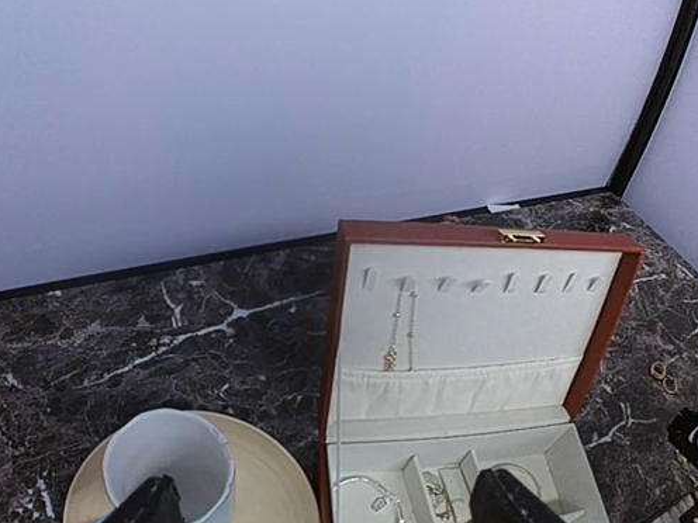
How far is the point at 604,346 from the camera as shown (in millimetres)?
361

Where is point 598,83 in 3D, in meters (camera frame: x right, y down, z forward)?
(0.415, -0.287, 0.687)

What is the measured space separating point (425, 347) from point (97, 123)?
0.37 m

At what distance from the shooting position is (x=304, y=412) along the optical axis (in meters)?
0.43

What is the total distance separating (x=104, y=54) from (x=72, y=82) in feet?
0.14

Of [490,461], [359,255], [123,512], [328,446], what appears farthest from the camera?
[490,461]

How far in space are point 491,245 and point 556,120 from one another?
519 millimetres

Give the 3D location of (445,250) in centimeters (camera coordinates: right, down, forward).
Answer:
(6.2, -0.7, 30.8)

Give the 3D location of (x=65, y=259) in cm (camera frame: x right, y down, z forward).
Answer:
(-33.1, 0.0, 49.8)

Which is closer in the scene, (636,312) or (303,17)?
(303,17)

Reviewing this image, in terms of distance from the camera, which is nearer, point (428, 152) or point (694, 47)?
point (428, 152)

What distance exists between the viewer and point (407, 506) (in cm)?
36.9

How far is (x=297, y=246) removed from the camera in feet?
1.97

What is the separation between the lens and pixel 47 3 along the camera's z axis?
1.041 ft

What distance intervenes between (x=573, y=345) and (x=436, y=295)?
144 mm

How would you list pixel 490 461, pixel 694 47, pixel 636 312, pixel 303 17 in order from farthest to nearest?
1. pixel 694 47
2. pixel 636 312
3. pixel 303 17
4. pixel 490 461

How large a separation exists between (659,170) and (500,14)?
0.54 m

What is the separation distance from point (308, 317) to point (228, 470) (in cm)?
26.5

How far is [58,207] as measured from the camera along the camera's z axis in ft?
1.49

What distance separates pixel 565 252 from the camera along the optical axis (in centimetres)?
32.4

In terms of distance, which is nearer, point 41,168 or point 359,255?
point 359,255

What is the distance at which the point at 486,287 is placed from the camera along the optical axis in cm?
32.7

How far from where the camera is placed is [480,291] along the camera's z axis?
0.33 m
